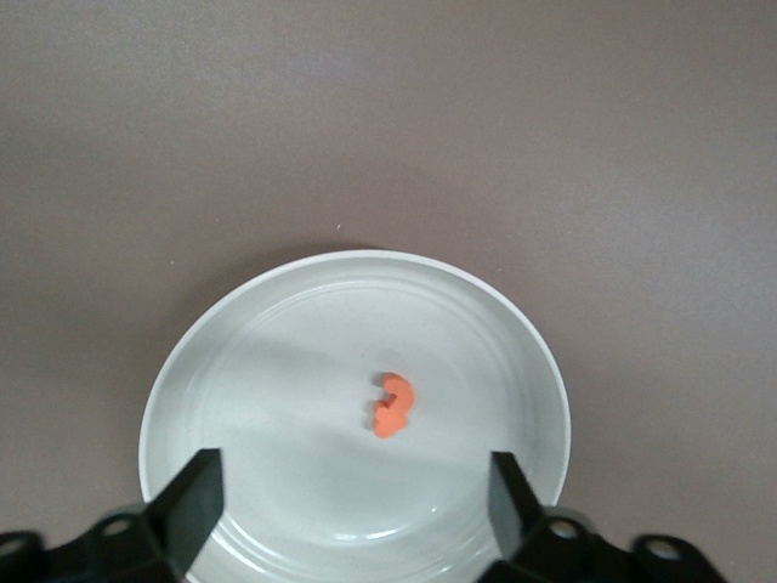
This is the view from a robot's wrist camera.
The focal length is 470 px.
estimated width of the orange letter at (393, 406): 1.8 centimeters
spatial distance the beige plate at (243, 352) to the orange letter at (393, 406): 7.6 centimeters
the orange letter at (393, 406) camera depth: 22.8 centimeters
